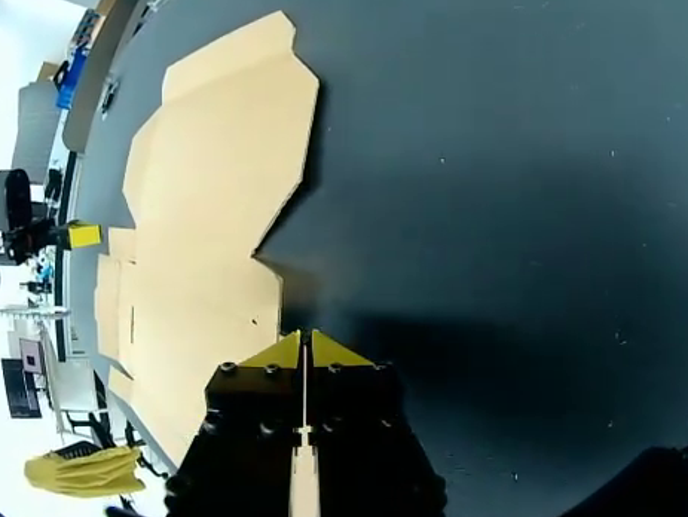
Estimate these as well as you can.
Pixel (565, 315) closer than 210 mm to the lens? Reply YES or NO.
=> YES
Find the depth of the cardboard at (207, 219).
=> 205 mm or so.
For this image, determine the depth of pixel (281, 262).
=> About 168 mm.
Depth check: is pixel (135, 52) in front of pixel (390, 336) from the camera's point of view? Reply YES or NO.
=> NO
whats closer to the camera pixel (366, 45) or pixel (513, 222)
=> Should be pixel (513, 222).
